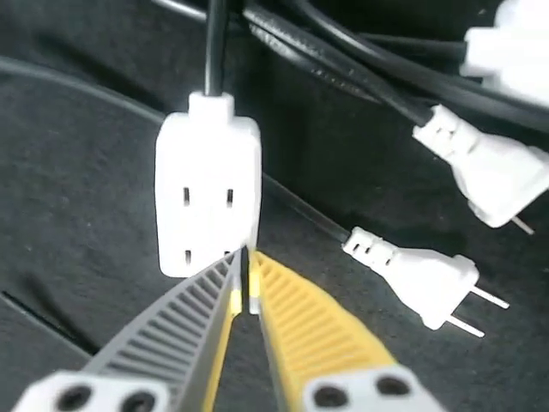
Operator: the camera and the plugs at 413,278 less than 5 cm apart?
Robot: No
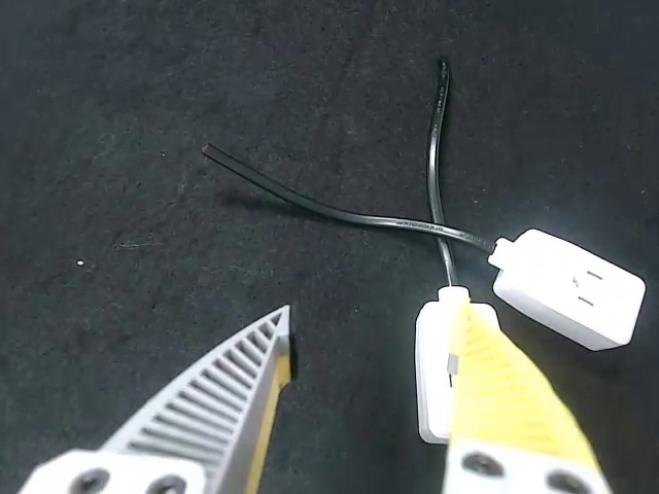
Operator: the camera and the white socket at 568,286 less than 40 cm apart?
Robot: Yes
